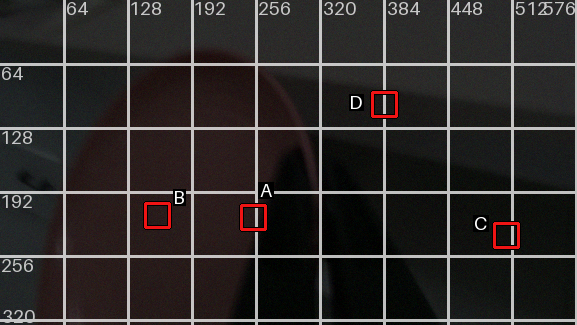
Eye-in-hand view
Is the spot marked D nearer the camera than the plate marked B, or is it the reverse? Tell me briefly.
I'd say the plate marked B.
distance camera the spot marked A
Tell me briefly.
That's 13.7 cm.
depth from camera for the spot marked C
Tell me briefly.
It's about 49.3 cm away.
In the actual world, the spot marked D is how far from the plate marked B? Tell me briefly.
Close to 12.6 cm.
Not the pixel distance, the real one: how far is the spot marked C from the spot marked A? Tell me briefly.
Straight line: 48.1 cm.
